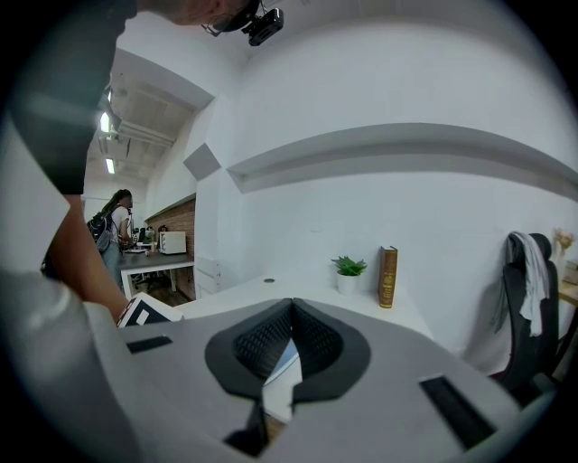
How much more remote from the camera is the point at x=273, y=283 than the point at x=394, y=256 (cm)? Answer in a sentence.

The point at x=273, y=283 is farther from the camera than the point at x=394, y=256 by 30.9 centimeters.

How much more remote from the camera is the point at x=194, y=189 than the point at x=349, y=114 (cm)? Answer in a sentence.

The point at x=194, y=189 is farther from the camera than the point at x=349, y=114 by 76.6 centimeters.

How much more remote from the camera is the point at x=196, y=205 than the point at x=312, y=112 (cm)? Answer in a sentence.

The point at x=196, y=205 is farther from the camera than the point at x=312, y=112 by 46.4 centimeters.

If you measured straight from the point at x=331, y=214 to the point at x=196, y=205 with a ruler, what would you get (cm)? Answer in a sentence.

As the crow flies, the point at x=331, y=214 to the point at x=196, y=205 is 111.2 centimeters.

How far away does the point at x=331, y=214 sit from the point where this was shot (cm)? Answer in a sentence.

The point at x=331, y=214 sits 69.6 centimeters from the camera.

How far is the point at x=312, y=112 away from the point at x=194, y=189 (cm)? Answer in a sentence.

Measured point to point, the point at x=312, y=112 and the point at x=194, y=189 are 135.5 centimeters apart.

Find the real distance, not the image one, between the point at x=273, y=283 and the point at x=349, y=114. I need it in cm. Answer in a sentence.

The point at x=349, y=114 lies at a distance from the point at x=273, y=283 of about 94.8 centimeters.

